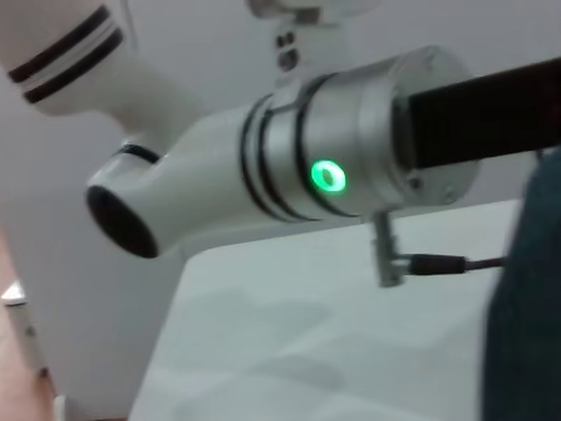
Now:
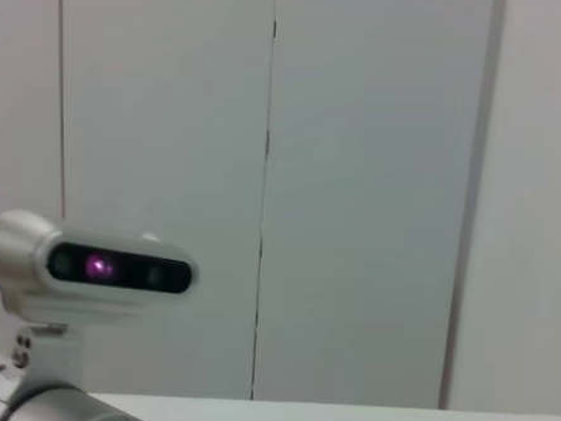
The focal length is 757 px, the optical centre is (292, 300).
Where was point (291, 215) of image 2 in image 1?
[371, 41]
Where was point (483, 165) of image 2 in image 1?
out of view
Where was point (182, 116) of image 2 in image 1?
out of view
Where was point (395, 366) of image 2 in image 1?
[510, 177]
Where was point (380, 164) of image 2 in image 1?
out of view
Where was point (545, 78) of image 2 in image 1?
out of view
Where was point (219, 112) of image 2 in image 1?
out of view
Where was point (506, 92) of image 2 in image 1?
out of view
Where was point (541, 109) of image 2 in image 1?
out of view
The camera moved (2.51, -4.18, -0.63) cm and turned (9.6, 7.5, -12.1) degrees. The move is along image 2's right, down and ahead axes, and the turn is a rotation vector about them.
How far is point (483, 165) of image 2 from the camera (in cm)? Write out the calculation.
Same point in image 1: out of view, so can't triangulate
Depth by eye: about 117.5 cm
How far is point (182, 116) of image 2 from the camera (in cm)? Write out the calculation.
Same point in image 1: out of view, so can't triangulate
Depth by eye: about 120.6 cm
